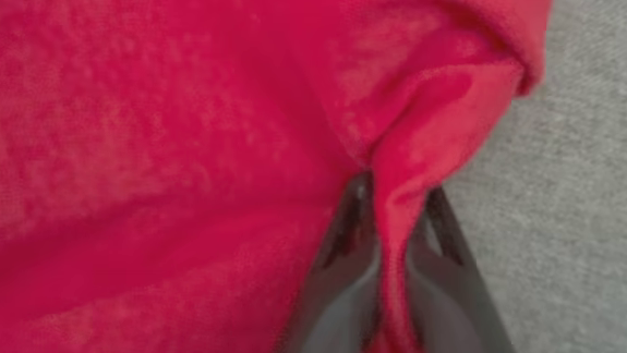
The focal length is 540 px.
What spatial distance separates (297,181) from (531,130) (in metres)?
0.044

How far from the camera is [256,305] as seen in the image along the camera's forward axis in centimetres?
9.2

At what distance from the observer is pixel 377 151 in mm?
90

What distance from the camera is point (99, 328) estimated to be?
0.095 metres

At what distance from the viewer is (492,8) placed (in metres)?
0.086

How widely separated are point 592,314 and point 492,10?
2.20 inches

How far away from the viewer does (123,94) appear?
0.101 m

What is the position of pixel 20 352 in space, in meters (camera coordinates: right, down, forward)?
(-0.049, 0.029, 0.096)

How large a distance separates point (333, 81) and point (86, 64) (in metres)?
0.046

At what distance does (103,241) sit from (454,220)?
61 mm

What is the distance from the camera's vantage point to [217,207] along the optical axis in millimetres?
98

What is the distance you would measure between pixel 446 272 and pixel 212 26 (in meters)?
0.061

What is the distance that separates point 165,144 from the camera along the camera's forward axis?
9.8cm

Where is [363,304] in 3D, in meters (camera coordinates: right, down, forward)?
(0.007, 0.018, 0.076)

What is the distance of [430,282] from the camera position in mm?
75

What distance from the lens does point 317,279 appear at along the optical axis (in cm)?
7.8

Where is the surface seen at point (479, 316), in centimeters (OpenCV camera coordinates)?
(2.1, 1.8, 6.8)
